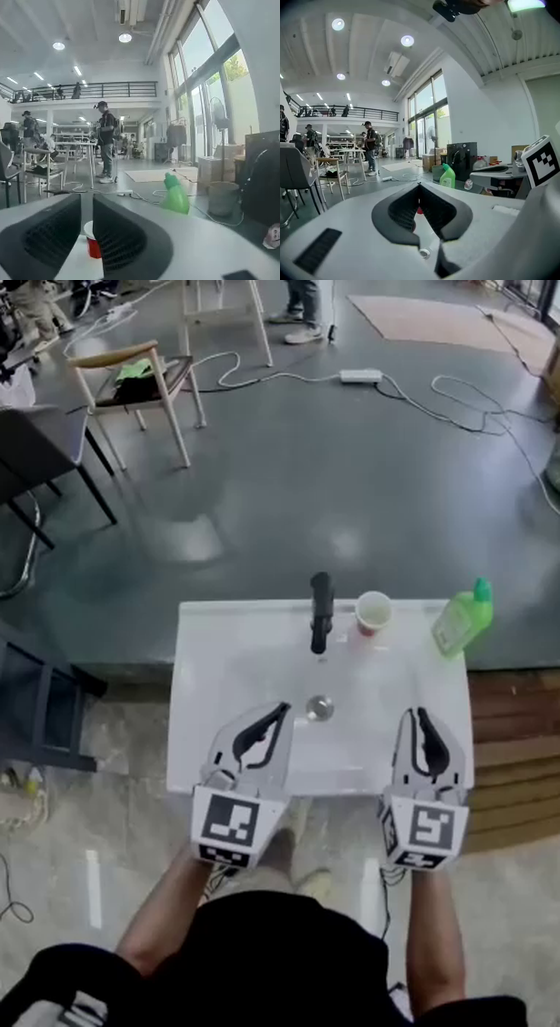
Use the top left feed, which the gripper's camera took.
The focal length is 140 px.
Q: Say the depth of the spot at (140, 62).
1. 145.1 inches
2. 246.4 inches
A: 2
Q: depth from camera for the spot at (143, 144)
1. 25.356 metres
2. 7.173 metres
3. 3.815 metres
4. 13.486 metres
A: 2
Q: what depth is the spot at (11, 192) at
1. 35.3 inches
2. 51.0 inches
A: 2
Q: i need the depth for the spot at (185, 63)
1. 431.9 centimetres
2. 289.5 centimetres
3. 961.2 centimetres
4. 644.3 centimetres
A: 1
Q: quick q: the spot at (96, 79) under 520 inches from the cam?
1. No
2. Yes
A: 2
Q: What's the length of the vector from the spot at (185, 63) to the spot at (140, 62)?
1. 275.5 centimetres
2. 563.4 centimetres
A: 1
